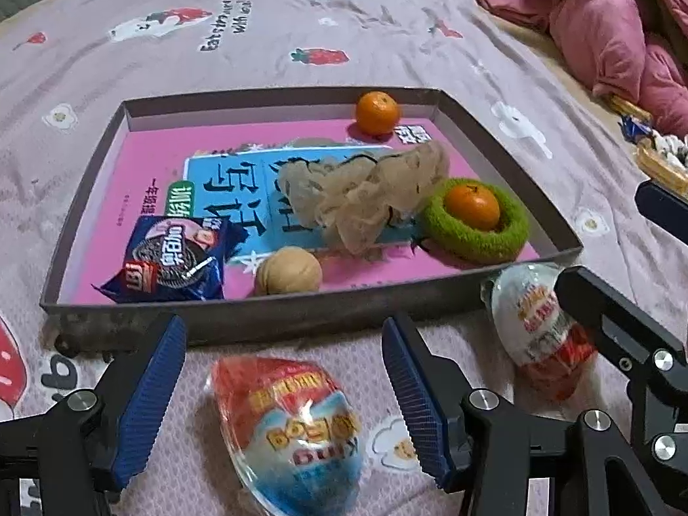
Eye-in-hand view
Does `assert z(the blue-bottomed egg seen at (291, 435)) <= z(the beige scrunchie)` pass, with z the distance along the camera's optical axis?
yes
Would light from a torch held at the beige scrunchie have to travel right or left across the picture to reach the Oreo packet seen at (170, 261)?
left
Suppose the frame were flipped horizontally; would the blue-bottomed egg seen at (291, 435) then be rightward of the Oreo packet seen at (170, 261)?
no
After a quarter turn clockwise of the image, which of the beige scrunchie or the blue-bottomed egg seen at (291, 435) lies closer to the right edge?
the beige scrunchie
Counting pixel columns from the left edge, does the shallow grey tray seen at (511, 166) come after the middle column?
yes
